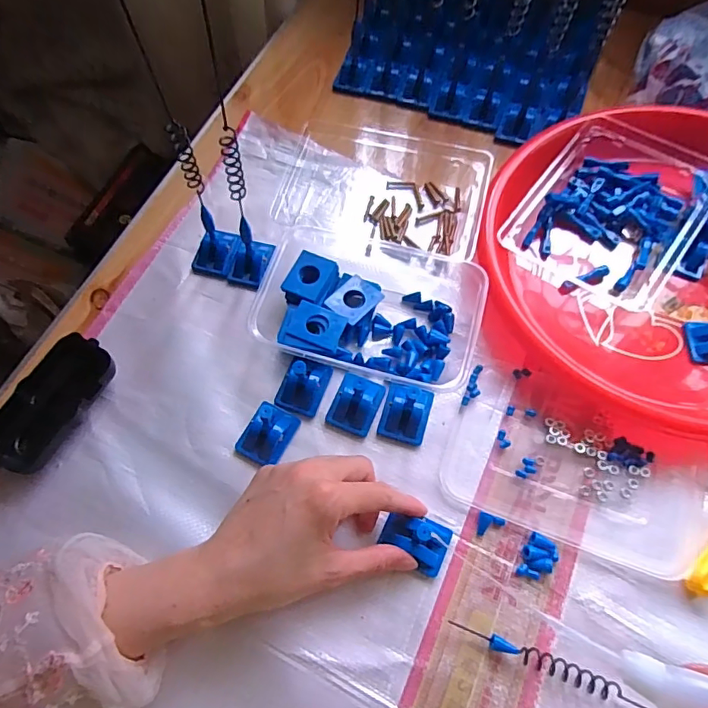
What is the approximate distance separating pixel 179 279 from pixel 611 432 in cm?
36.3

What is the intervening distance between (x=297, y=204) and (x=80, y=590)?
14.13 inches

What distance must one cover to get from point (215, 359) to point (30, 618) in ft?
0.71

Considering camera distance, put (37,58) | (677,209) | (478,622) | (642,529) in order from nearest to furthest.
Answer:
(478,622)
(642,529)
(677,209)
(37,58)

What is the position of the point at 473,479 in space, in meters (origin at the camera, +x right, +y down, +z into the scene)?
(0.083, 0.091, 0.364)

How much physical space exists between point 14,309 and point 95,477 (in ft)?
2.11

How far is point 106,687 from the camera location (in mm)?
241

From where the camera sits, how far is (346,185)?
1.605ft

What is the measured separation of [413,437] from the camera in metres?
0.37

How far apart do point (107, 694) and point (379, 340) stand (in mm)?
296

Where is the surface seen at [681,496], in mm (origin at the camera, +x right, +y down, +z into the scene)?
(222, 100, 364)

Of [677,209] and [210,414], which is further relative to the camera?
[677,209]

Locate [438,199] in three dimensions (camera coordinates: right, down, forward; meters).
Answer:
(0.073, -0.140, 0.483)

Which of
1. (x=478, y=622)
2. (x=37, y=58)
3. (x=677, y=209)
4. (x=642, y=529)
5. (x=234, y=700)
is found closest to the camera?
(x=234, y=700)

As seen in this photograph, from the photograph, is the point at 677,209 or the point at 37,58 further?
the point at 37,58

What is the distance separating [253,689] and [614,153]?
1.703 feet

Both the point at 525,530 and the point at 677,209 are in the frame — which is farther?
the point at 677,209

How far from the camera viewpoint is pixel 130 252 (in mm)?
444

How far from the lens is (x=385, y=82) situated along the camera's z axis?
0.54 meters

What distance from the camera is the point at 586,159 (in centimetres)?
48.9

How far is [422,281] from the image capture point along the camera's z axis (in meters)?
0.44

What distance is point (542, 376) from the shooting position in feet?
1.32

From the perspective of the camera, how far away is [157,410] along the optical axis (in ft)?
1.23
